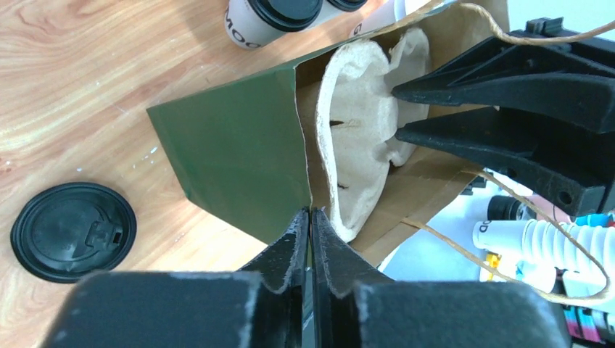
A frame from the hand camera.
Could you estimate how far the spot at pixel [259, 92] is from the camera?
approx. 157 mm
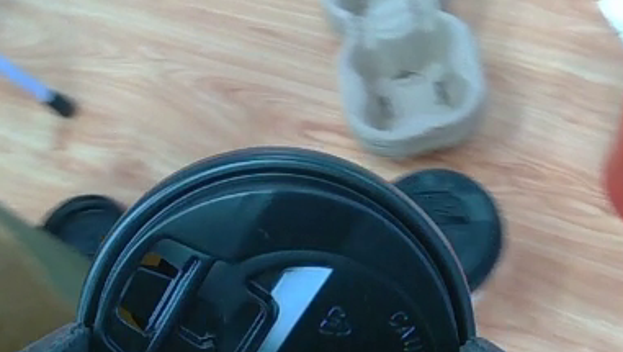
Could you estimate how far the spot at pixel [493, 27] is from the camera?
approx. 627 mm
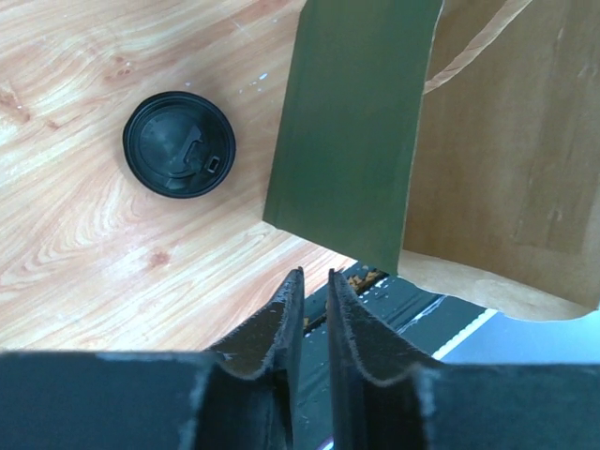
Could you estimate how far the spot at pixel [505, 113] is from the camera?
approx. 252 mm
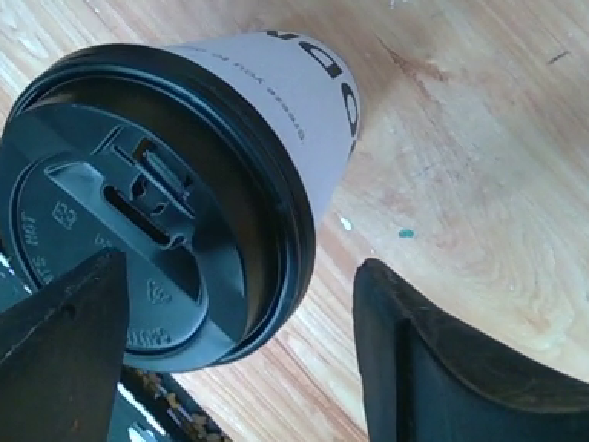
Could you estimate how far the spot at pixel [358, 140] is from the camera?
approx. 260 mm
